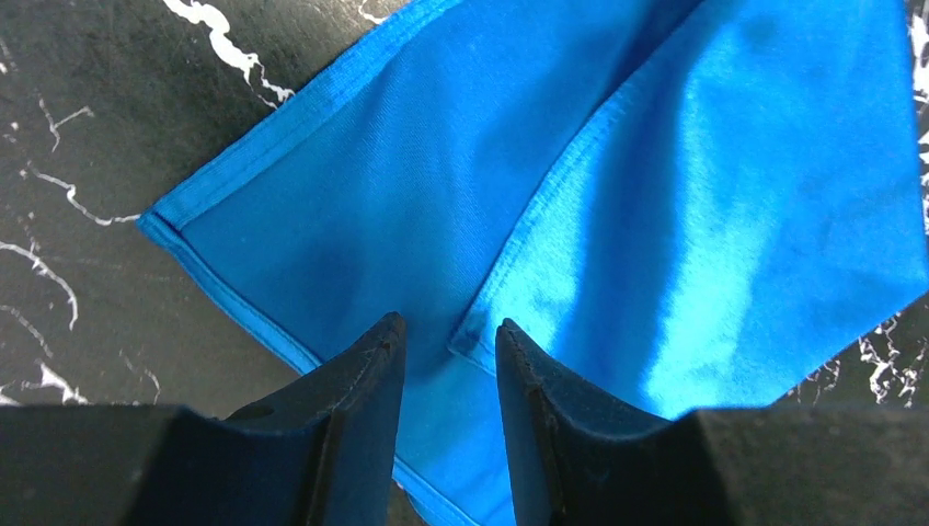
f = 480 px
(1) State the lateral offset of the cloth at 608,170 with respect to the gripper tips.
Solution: Right by 5.2 cm
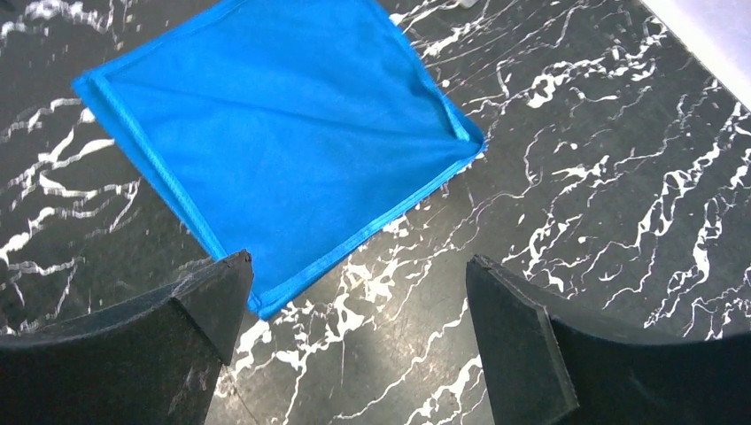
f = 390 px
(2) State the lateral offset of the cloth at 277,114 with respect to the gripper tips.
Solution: Left by 7.2 cm
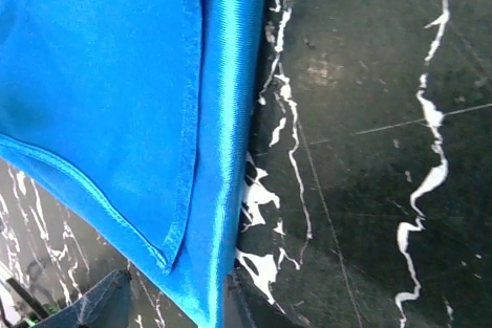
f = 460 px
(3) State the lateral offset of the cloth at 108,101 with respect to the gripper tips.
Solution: Left by 3.2 cm
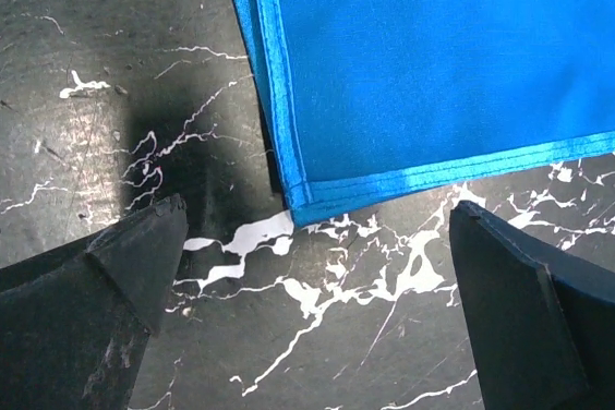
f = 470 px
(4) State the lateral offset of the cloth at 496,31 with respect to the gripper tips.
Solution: Right by 7.3 cm
